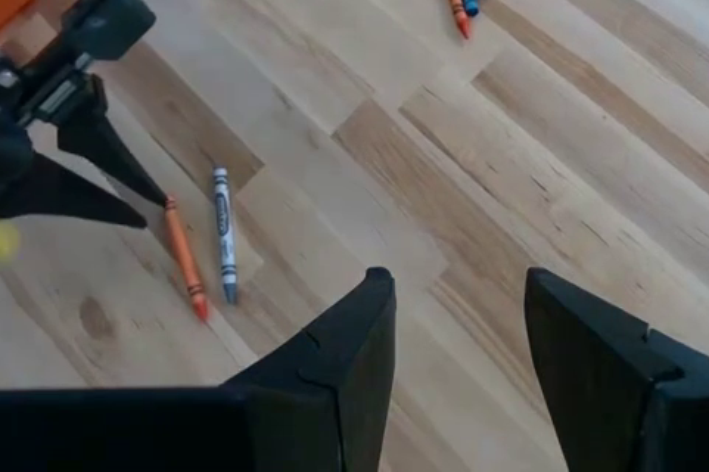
Q1. To centre the grey-white crayon at column 221, row 176 by trimming the frame, which side should I trim, right or left?
A1. right

Q2. From the middle of the image, which direction, right or left, should a sideways sweep go so that it meets the orange crayon at column 174, row 226 on its way to the border?
A2. left

Q3. If this photo were cut into a left photo and a right photo, which one, right or left, would the orange crayon at column 174, row 226 mostly be missing from?
A3. right

